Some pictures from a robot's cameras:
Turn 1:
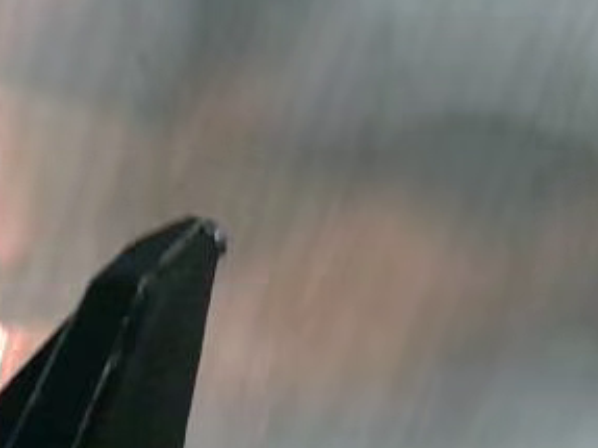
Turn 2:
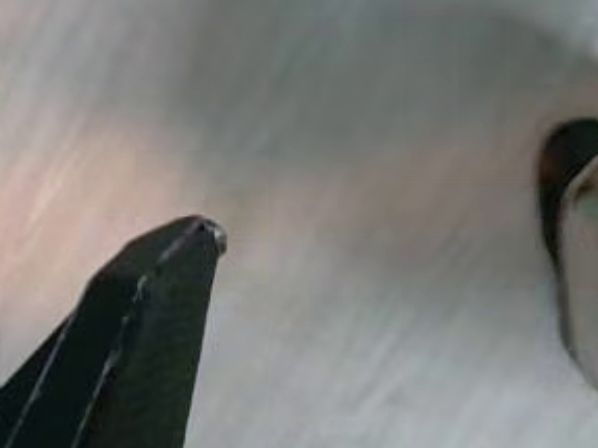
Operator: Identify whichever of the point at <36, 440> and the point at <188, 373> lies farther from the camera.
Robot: point at <188, 373>
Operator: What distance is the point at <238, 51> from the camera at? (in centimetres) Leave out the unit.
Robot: 65.1
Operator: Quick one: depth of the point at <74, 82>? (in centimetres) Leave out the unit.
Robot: 68.8
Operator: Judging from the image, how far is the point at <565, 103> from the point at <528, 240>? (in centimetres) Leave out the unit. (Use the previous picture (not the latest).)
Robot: 10.9
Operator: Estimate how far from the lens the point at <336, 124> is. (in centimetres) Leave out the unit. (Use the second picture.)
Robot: 65.0
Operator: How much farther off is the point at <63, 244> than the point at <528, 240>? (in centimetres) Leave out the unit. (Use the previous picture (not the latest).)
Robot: 10.4
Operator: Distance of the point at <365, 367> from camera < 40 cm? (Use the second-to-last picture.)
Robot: No.
